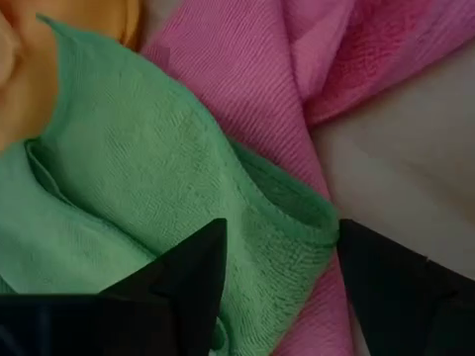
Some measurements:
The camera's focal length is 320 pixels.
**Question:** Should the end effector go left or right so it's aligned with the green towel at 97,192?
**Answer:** The answer is left.

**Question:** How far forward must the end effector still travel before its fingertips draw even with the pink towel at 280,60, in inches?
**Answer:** I'd say 1.5 inches.

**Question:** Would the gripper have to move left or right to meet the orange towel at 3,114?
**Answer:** For the orange towel at 3,114, it's left.

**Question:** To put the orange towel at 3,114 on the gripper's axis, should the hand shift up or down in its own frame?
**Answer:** Go up.

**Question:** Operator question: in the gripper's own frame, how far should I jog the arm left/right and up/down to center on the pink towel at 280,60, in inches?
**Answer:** Move the gripper 0.1 inches to the left and 2.2 inches up.

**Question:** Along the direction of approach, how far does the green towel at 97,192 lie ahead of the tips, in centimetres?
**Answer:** It's 5.9 centimetres.

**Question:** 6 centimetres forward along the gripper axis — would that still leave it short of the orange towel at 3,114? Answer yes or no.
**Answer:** yes

